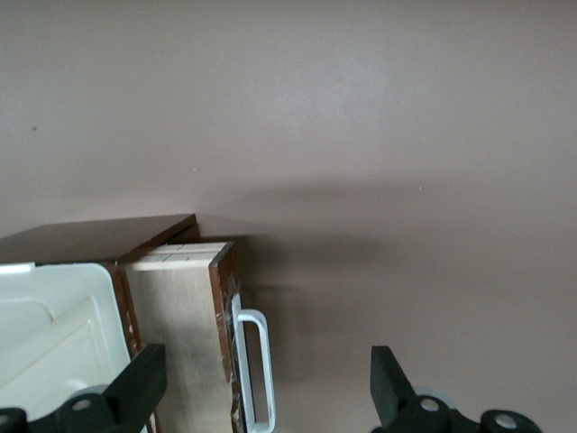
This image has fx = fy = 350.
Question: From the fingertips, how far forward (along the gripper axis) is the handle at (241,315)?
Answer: 232mm

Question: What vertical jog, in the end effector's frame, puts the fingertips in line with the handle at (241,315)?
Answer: down: 96mm

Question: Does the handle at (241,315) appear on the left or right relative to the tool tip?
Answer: left

